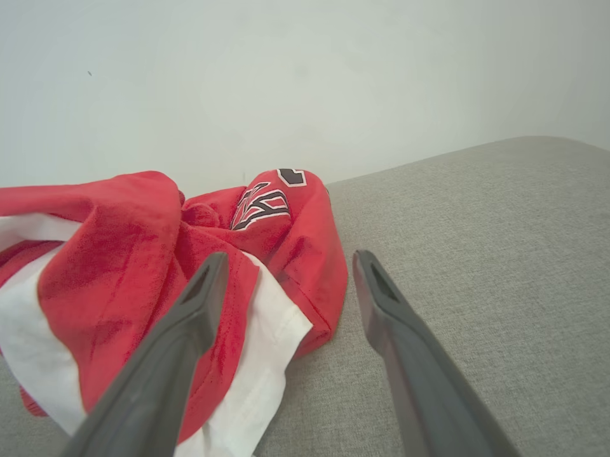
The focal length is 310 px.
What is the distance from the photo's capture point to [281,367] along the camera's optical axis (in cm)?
17.0

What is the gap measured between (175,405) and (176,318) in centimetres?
2.2

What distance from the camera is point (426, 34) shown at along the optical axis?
52.9 centimetres

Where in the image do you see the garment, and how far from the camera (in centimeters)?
(117, 267), 15.8 centimeters

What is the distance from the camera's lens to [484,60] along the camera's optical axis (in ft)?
1.78

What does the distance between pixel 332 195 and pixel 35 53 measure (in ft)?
1.86

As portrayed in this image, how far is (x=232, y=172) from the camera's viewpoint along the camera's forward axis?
24.75 inches

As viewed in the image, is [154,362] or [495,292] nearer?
[154,362]

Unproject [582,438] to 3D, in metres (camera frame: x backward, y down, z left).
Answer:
(-0.131, 0.096, -0.128)

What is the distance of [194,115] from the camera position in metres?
0.58

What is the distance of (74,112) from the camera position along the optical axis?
1.886 feet

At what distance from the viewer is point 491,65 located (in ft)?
1.79

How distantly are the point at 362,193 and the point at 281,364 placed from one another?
27.0 cm

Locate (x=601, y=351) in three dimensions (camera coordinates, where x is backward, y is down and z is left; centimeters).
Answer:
(-16.1, 6.6, -16.1)

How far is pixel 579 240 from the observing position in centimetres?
23.2

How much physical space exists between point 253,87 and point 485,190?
0.42 meters

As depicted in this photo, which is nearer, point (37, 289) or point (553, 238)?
point (37, 289)
